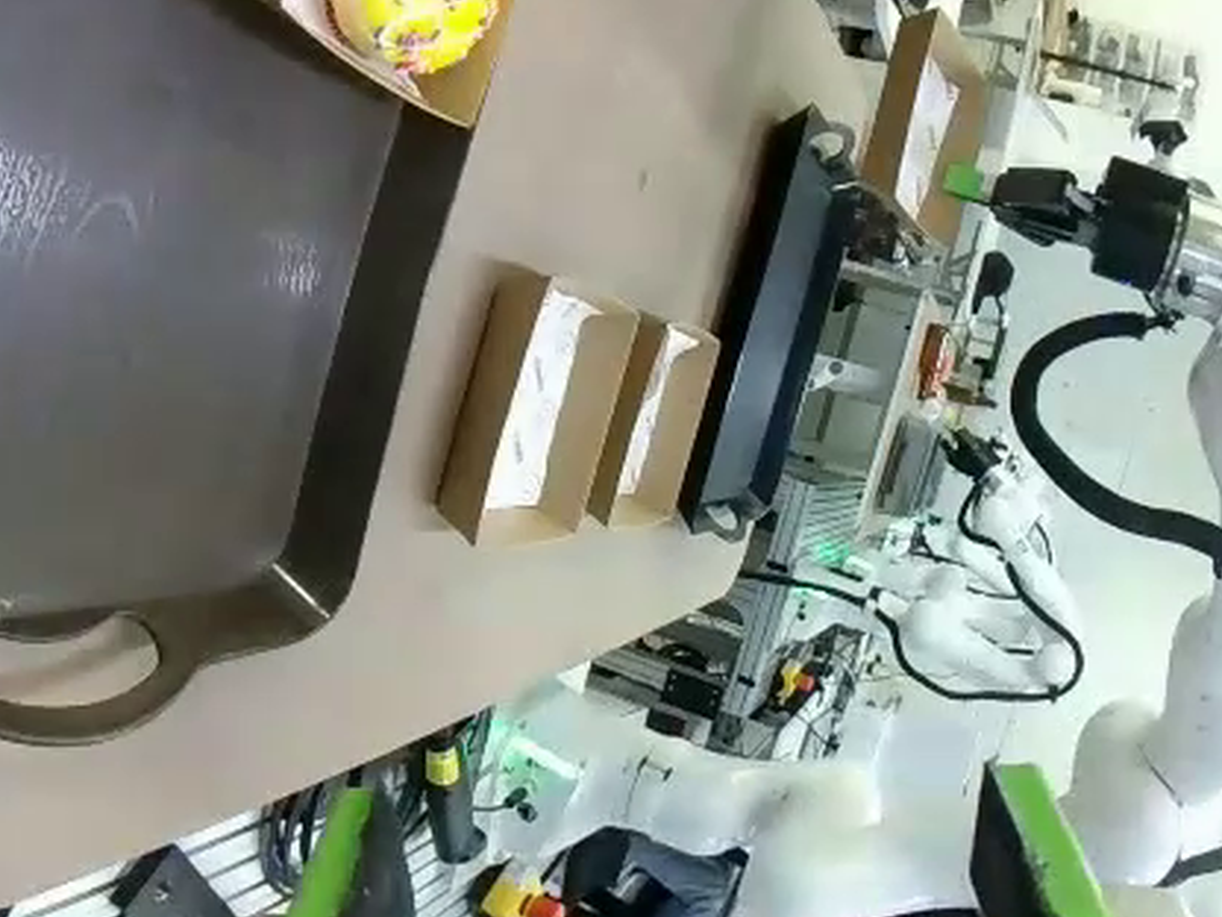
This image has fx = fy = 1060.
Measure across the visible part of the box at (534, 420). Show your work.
Actual span ≈ 15.2 cm
Edges: (498, 544), (574, 284)
Span in pixels = √((574 - 498)² + (544 - 284)²) = 271 px
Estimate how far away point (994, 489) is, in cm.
277.9
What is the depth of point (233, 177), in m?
0.34
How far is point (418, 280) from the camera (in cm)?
42.1
